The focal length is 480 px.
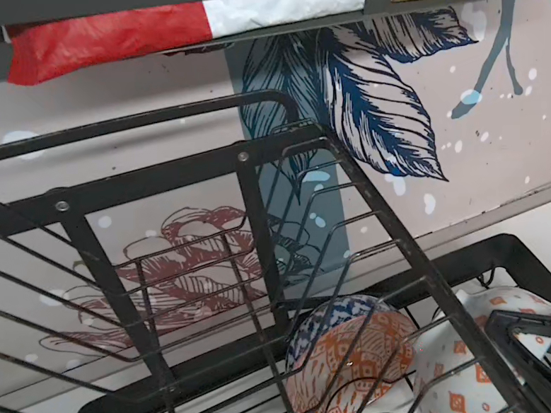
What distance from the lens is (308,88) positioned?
462mm

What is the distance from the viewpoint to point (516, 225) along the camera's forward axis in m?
0.557

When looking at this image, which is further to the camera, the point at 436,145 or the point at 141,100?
the point at 436,145

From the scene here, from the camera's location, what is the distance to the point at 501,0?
0.456 metres

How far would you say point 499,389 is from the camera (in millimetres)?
177

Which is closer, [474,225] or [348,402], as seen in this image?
[348,402]

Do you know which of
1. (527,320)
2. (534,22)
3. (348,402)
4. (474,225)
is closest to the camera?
(527,320)

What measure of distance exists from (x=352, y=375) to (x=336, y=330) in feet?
0.275

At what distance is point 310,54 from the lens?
44.5 centimetres

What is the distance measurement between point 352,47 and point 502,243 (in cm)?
23.8

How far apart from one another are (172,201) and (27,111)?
12.2 centimetres

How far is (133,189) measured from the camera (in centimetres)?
31.0

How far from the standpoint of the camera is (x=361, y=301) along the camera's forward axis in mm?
375

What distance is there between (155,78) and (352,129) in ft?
0.596

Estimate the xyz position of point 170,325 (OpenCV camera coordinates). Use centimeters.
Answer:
(-10.2, 11.9, 55.8)

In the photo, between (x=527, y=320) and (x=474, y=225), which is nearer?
(x=527, y=320)

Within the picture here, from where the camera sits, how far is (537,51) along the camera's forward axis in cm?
49.9

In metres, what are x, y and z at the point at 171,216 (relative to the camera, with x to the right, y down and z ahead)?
(-0.087, 0.010, 0.495)

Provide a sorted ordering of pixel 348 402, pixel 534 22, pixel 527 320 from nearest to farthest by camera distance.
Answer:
pixel 527 320 → pixel 348 402 → pixel 534 22

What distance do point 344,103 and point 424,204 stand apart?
179 mm

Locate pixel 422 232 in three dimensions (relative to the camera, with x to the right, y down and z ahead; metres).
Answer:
(0.192, 0.030, 0.603)

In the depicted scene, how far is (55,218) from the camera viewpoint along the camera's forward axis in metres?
0.306

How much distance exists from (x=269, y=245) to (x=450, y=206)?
0.326 meters
